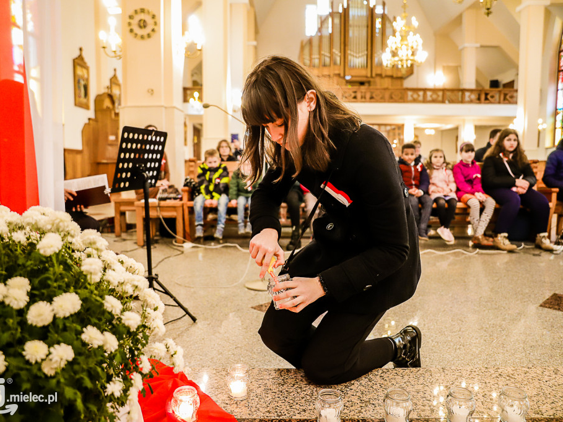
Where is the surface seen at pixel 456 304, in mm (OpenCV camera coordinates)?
(1130, 608, 2901)

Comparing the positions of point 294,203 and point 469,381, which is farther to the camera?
point 294,203

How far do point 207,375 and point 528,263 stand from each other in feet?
12.0

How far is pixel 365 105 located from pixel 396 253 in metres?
13.9

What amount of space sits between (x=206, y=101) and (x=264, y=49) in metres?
8.60

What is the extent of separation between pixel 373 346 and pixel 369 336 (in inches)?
28.1

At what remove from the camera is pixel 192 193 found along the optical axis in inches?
217

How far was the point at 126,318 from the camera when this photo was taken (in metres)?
0.73

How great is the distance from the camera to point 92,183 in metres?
3.22

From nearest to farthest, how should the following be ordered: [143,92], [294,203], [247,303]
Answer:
[247,303]
[294,203]
[143,92]

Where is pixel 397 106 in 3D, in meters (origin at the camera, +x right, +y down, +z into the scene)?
(3.77, -3.42, 14.54)

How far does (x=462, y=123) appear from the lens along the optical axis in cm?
1531

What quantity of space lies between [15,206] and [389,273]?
1.39 metres

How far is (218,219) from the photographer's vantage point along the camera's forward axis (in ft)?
17.3

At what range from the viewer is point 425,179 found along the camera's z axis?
5.31 m

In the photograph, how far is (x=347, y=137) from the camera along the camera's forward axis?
137cm

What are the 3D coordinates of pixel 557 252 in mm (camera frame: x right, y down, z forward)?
(2907, 440, 4750)

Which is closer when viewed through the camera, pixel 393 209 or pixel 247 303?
pixel 393 209

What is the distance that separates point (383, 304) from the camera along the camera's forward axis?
148 centimetres

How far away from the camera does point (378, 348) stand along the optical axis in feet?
5.33

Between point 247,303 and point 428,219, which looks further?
point 428,219

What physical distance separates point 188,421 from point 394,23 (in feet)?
33.5

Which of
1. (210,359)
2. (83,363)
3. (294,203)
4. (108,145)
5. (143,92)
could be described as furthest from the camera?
(108,145)
